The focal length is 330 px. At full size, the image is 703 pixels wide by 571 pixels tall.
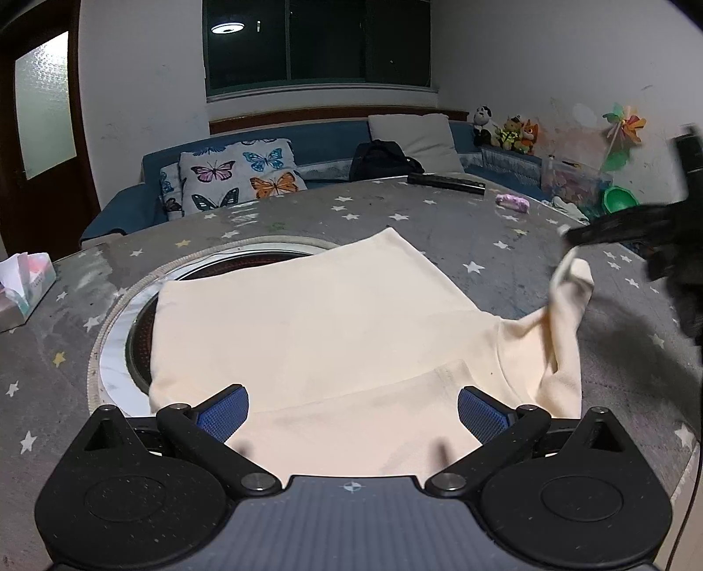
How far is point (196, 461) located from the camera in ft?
0.212

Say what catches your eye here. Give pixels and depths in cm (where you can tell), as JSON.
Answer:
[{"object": "grey star-patterned table", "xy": [440, 219], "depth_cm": 45.8}, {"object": "tissue box", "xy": [22, 286]}, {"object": "cream shirt", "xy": [308, 316], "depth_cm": 27.3}, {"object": "blue sofa", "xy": [308, 140], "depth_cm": 165.8}, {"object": "black remote", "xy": [446, 182], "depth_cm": 59.7}]

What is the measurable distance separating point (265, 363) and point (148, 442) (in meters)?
0.153

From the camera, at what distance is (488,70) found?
6.170ft

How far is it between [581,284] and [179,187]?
1674 millimetres

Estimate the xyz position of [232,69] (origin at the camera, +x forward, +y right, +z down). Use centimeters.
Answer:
(185.3, -93.0, -181.0)

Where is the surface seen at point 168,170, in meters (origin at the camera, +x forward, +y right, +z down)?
(1.391, -0.971, -0.716)

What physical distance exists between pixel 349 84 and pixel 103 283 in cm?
253.7

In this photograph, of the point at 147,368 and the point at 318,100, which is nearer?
the point at 147,368

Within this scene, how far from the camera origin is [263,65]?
76.50 inches

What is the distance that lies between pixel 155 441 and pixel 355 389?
0.144 meters

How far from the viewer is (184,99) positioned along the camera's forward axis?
1382 mm

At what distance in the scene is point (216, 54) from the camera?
1.725m

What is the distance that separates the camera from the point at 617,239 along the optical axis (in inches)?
7.73

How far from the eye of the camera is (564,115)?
4.905 feet

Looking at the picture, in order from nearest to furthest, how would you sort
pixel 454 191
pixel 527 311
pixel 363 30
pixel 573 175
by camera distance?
pixel 527 311, pixel 454 191, pixel 573 175, pixel 363 30

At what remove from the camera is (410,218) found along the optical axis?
0.460 m

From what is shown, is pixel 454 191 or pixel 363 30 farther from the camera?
pixel 363 30
